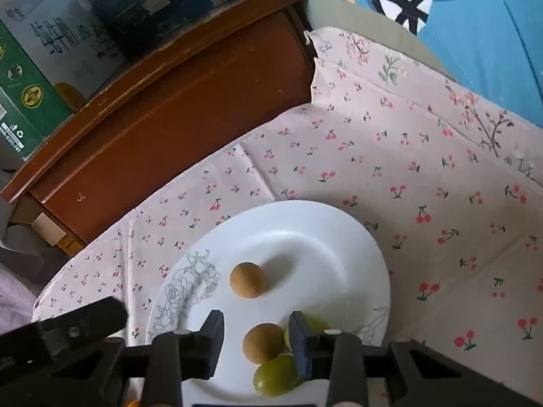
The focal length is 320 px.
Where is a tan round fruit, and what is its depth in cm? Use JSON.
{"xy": [263, 343], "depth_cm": 19.2}
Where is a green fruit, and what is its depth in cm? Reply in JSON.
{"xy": [275, 377], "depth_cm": 17.7}
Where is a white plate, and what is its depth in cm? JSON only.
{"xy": [322, 265], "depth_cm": 23.3}
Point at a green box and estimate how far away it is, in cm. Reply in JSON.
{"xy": [35, 57], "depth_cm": 26.2}
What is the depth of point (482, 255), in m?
0.173
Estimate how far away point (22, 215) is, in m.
0.554
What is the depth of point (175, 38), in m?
0.293
